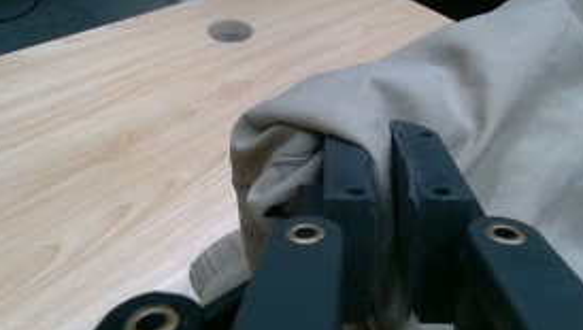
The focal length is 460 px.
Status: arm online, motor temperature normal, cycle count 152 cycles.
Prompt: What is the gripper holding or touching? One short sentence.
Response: The gripper is touching a piece of beige fabric.

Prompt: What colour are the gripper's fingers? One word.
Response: Black

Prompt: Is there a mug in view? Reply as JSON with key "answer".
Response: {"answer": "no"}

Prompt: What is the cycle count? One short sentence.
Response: The cycle count is 152 cycles.

Prompt: Which is farther from the spot the photo was taken from, the surface at (79,92) or the fabric at (541,124)? Answer in a sentence.
Response: Out of the surface at (79,92) and the fabric at (541,124), the one further from the camera is the surface at (79,92).

Prompt: What's the 3D distance the fabric at (541,124) to the surface at (469,207)? No need to be exact. Answer in a sentence.
Response: The real-world distance between the fabric at (541,124) and the surface at (469,207) is approximately 0.09 metres.

